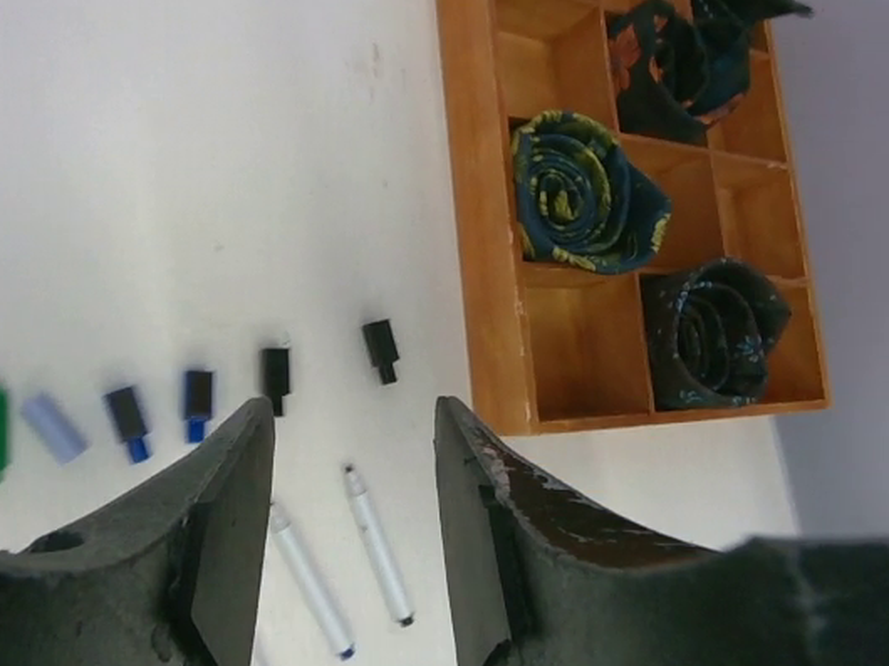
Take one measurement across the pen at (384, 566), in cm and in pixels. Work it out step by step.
Real size ≈ 8.8 cm
Edges: (347, 465), (406, 626)
Size in pixels = √((406 - 347)² + (626 - 465)²) = 171 px
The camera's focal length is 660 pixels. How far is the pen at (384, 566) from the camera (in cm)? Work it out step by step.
Distance from the camera = focal length × real size / size in pixels = 660 × 8.8 / 171 = 34.0 cm
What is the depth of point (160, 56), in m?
0.324
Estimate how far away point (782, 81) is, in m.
0.510
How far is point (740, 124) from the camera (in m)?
0.467
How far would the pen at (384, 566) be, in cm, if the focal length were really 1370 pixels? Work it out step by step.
Distance from the camera = focal length × real size / size in pixels = 1370 × 8.8 / 171 = 70.5 cm
